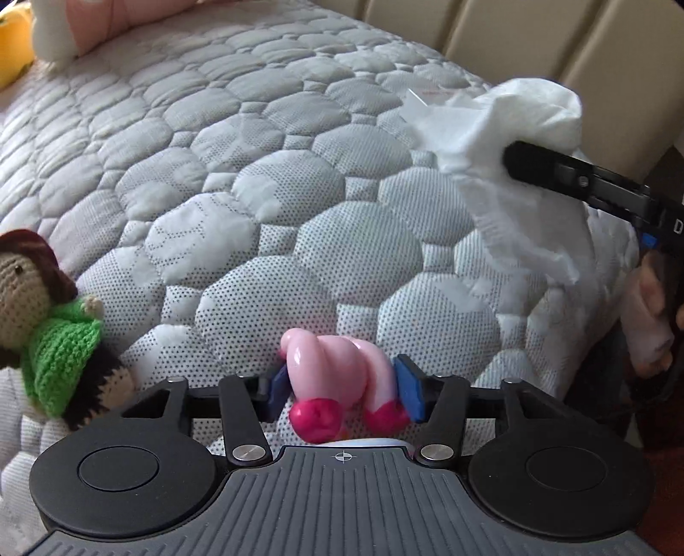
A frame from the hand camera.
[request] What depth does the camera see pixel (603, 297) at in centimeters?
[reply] roughly 22.2cm
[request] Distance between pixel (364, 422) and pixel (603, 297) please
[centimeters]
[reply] roughly 25.1cm
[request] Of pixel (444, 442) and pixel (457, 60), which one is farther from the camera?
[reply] pixel (457, 60)
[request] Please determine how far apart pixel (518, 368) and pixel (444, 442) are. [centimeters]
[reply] roughly 14.0cm
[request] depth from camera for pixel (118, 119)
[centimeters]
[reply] roughly 23.9cm
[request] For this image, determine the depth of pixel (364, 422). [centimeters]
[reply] roughly 13.9cm
